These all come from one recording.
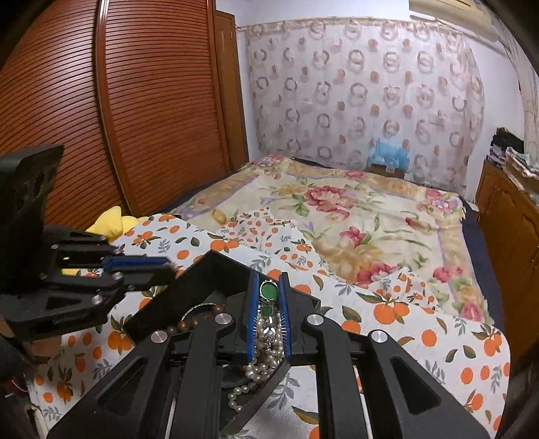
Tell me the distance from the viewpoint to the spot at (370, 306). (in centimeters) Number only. 19.6
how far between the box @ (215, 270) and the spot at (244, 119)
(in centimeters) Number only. 217.9
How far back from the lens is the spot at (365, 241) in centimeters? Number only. 68.8
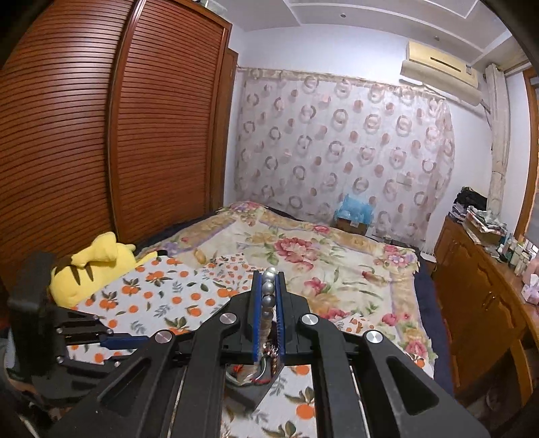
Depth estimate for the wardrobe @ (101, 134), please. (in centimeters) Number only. 60.5
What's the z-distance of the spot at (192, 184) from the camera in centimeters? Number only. 124.3
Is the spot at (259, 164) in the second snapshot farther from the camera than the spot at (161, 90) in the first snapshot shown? yes
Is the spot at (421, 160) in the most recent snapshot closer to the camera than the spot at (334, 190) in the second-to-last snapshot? no
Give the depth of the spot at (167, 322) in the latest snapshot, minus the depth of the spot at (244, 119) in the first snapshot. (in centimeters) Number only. -169.7
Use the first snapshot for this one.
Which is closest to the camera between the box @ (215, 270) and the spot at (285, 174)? box @ (215, 270)
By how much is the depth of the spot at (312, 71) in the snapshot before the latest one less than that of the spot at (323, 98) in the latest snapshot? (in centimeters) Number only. 22.1
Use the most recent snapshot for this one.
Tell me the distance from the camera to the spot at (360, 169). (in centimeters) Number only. 181.1
